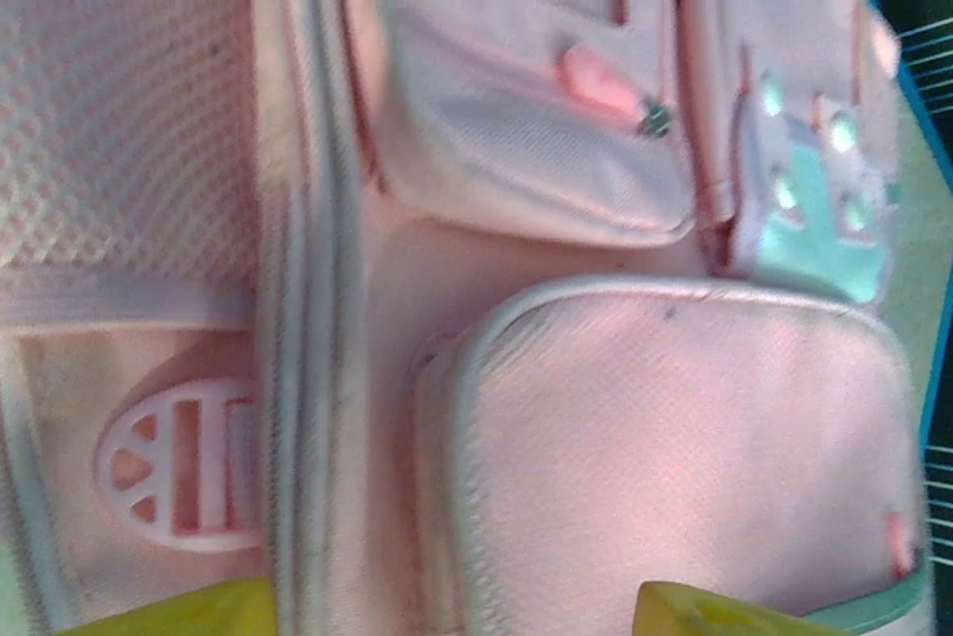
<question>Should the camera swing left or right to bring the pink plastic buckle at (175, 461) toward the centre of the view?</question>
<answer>left</answer>
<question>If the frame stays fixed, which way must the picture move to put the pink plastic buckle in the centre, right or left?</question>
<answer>right</answer>
